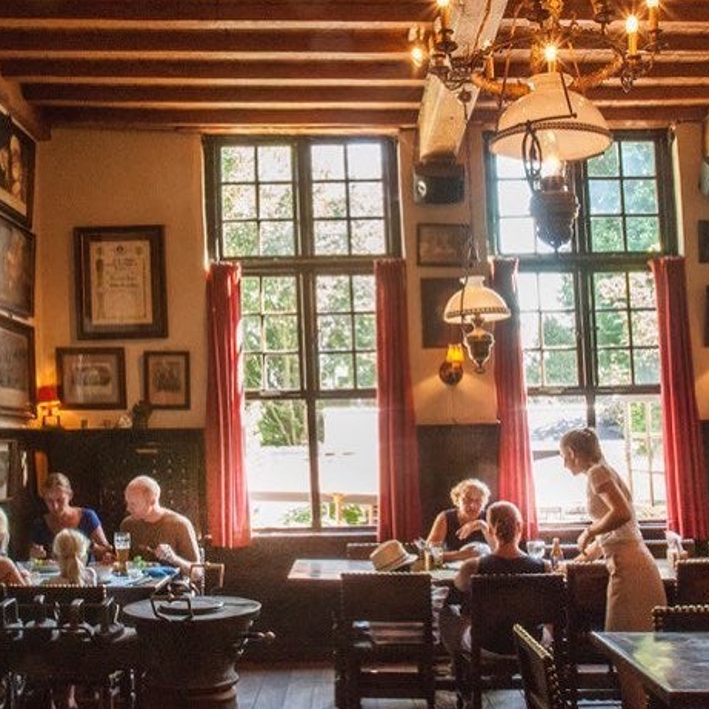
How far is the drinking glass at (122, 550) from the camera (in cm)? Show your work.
Edges: (122, 531), (121, 574)
Physical span ≈ 27.3 cm
Span in the image = √((122 - 121)² + (574 - 531)²) = 43 px
Focal length ≈ 830 px
Distance = focal length × physical span / span in the image = 830 × 27.3 / 43 = 527.0 cm
